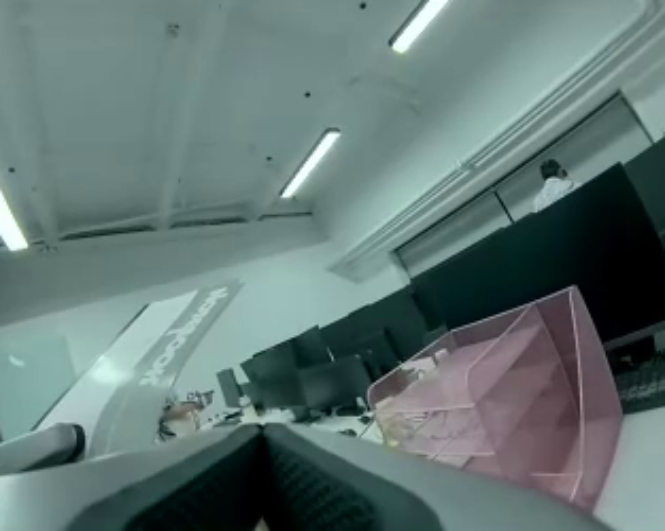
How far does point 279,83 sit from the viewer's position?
274.0 cm

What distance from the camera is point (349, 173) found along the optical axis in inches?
172.58

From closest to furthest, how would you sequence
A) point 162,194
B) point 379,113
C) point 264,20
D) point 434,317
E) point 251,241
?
1. point 434,317
2. point 264,20
3. point 162,194
4. point 379,113
5. point 251,241

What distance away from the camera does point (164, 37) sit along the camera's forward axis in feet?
5.797

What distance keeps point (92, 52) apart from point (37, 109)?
65.9 cm

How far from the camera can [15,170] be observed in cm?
195.6

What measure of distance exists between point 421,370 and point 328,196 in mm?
4293

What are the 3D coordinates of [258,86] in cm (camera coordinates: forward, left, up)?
(264.1, 63.8, 165.6)

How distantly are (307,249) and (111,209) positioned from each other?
2719 millimetres

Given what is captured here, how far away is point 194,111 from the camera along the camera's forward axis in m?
2.414

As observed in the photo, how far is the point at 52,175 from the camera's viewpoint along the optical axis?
2.215 m

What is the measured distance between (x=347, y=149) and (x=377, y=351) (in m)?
3.159

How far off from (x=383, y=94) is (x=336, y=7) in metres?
1.173

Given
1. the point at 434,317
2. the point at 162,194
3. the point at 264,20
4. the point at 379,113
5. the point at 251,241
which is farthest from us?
the point at 251,241

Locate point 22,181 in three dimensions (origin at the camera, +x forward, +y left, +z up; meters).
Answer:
(2.093, 2.867, 0.788)

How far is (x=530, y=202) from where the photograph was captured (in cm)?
330.1

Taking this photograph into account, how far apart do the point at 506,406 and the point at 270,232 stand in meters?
4.294

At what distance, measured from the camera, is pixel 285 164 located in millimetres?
3883

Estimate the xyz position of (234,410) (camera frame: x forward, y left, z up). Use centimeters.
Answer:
(217.3, 68.8, -108.2)

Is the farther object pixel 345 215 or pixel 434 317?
pixel 345 215

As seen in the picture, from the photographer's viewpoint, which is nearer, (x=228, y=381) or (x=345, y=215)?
(x=228, y=381)

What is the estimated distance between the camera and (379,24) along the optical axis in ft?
8.401

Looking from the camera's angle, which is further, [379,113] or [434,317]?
[379,113]
